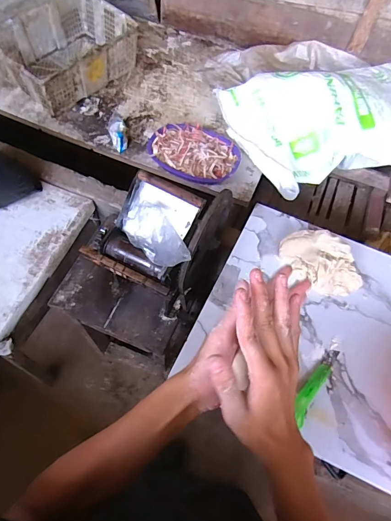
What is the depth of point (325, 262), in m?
0.777
